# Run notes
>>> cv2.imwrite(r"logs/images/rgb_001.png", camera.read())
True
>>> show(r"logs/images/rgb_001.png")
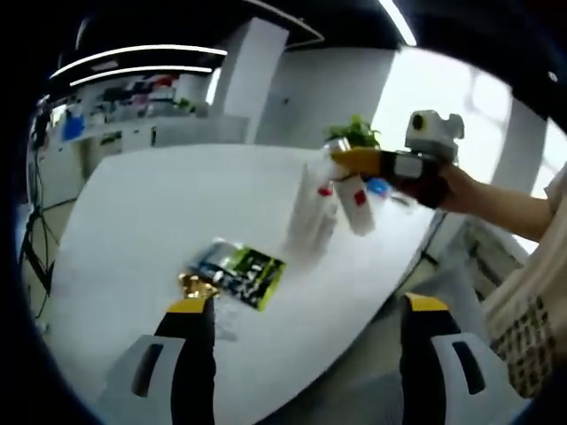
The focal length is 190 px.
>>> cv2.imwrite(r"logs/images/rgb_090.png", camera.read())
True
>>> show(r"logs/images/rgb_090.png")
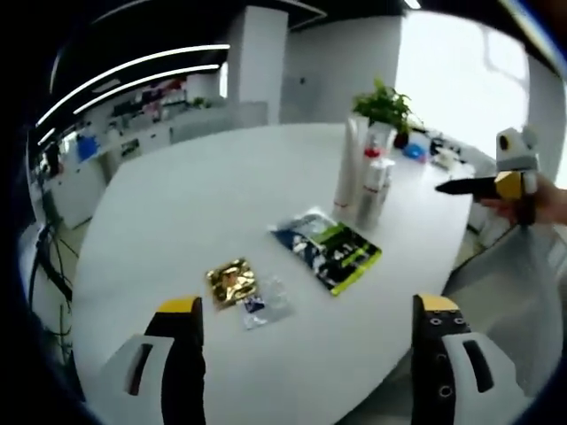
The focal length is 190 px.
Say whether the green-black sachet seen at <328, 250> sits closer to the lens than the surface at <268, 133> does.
yes
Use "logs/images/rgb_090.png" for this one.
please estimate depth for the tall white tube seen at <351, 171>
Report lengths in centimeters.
29.2 centimeters
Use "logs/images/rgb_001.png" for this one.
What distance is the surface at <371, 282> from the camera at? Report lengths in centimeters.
37.6 centimeters
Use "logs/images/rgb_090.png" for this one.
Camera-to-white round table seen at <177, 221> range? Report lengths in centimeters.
31.3 centimeters
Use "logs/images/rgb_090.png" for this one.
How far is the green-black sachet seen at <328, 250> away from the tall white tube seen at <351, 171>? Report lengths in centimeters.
13.2 centimeters
